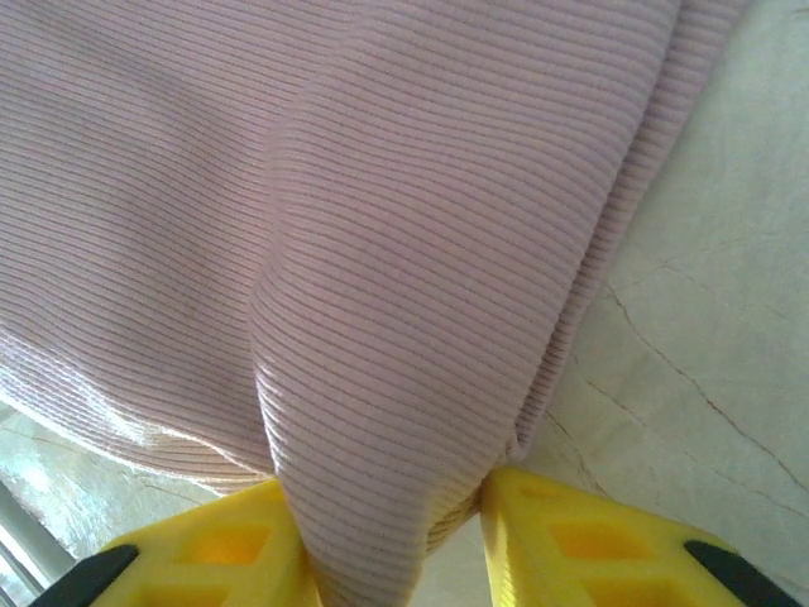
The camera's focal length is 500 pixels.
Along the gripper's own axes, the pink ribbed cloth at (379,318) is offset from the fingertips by 0.4cm left, 3.8cm up and 0.2cm back.
